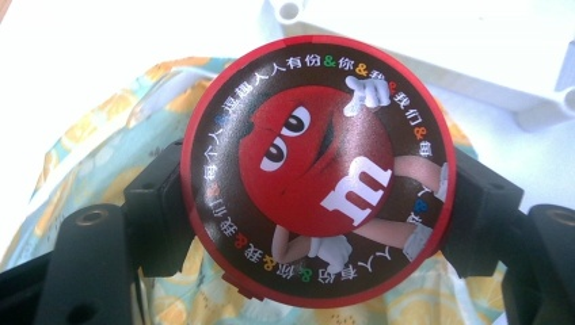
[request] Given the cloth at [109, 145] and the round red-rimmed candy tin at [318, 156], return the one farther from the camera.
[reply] cloth
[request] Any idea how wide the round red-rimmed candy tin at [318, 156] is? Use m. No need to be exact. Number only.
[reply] 0.07
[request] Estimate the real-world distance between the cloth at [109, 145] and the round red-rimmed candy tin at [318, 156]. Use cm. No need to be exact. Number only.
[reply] 13
